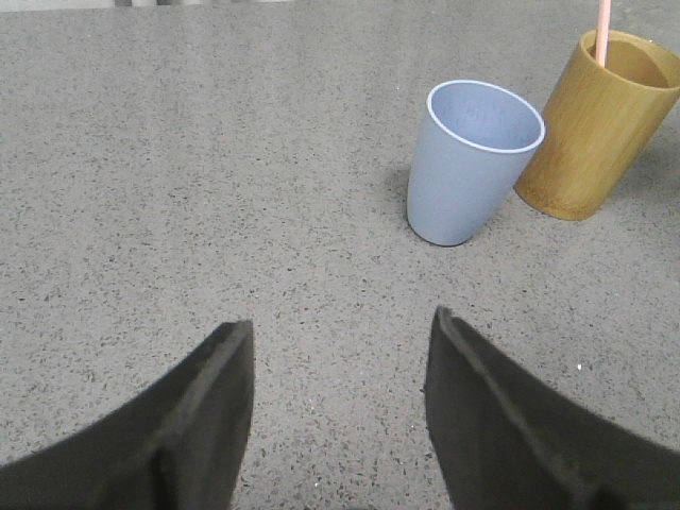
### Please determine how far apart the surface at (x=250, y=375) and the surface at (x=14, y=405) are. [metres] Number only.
0.232

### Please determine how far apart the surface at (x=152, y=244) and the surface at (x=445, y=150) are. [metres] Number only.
0.208

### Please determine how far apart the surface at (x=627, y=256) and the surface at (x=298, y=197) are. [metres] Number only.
0.269

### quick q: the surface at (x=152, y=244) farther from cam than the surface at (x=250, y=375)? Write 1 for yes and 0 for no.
1

